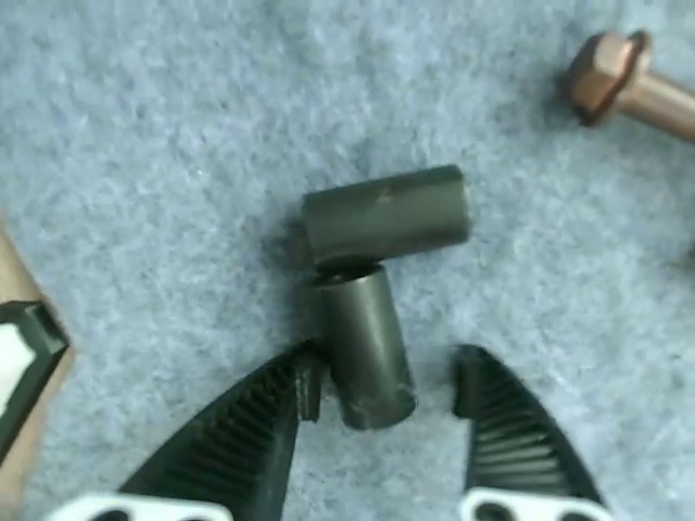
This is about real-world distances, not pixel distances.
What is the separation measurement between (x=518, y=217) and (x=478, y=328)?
0.093 feet

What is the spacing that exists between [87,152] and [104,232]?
0.061ft

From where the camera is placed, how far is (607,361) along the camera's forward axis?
12.2 cm

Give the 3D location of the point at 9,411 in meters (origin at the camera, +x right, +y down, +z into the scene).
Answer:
(-0.083, 0.036, 0.115)

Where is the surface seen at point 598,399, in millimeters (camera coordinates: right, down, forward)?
(60, 35, 124)

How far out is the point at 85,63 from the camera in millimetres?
109

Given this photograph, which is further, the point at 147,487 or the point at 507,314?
the point at 507,314

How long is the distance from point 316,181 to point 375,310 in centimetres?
3.4

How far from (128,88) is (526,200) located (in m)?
0.094

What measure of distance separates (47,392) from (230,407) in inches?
2.26

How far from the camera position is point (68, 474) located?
126 mm

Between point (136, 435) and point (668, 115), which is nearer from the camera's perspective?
point (668, 115)

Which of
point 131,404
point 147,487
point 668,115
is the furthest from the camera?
point 131,404

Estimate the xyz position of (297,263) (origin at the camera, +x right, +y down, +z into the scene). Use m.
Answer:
(-0.015, 0.001, 0.117)

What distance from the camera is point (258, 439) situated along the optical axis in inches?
3.62

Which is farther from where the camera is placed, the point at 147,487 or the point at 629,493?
the point at 629,493

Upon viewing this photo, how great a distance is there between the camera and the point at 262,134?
112 mm

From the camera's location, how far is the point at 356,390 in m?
0.105

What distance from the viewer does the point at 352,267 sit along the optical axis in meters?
0.105

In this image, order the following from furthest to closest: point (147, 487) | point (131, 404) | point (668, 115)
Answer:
1. point (131, 404)
2. point (668, 115)
3. point (147, 487)

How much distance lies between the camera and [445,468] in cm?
12.7

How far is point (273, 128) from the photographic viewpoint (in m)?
0.112

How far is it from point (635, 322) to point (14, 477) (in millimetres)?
161
